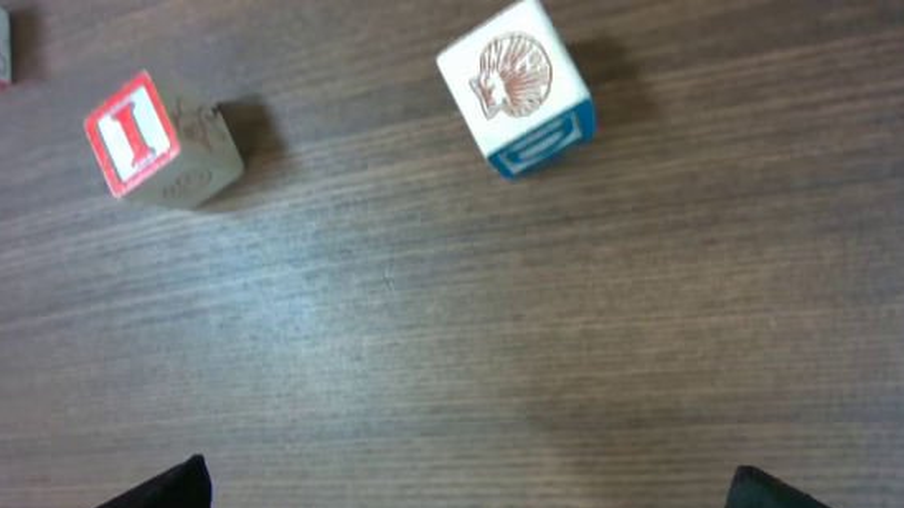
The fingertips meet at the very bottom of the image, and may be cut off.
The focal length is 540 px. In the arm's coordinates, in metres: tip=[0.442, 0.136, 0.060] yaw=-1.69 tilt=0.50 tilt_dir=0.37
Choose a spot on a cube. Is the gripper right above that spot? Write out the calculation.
Cube: at (508, 68)
Going straight down, the gripper lands at: (525, 411)
Offset right in the image ~ 0.000 m
Offset up in the image ~ 0.092 m
Image right, in the arm's axes = (cos(yaw), sin(yaw)) = (cos(-1.69), sin(-1.69)) = (-0.119, -0.993)
Image up, in the arm's axes = (-sin(yaw), cos(yaw)) = (0.993, -0.119)
Move = offset right * image right + offset up * image up = 0.000 * (-0.119, -0.993) + 0.092 * (0.993, -0.119) = (0.091, -0.011) m
Goal = tip + move = (0.442, 0.136) + (0.091, -0.011) = (0.533, 0.125) m
Distance to move = sqrt(0.091**2 + (-0.011)**2) = 0.092 m
Lined up (within 0.02 m)? 0.092 >= 0.02, so no
